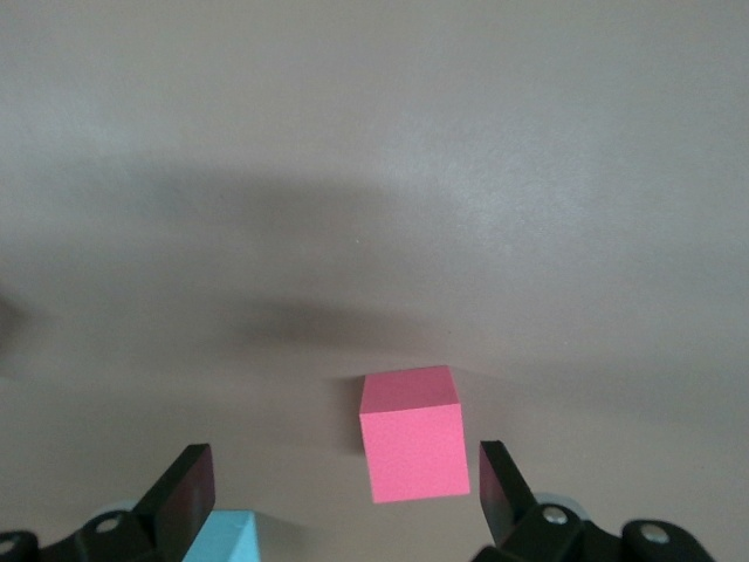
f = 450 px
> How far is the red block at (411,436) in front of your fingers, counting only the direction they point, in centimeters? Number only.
9.1
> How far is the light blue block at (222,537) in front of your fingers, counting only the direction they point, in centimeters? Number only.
14.2
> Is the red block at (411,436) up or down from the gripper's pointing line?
down
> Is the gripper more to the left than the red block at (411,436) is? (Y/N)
Y
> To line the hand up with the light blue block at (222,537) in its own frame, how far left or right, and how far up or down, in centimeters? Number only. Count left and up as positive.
9.8, -13.9
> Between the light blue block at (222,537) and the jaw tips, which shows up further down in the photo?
the light blue block at (222,537)
